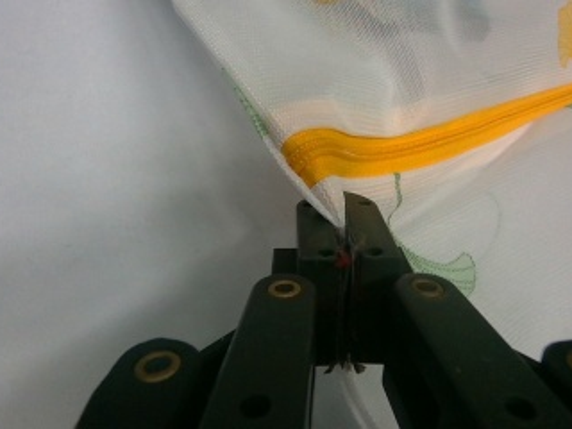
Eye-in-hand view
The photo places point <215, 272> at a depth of 13 centimeters.
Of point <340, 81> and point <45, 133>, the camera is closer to point <45, 133>.
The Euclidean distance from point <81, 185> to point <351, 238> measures 9 centimeters.
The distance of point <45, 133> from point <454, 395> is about 14 centimeters.
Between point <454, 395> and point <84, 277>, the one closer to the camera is point <454, 395>.
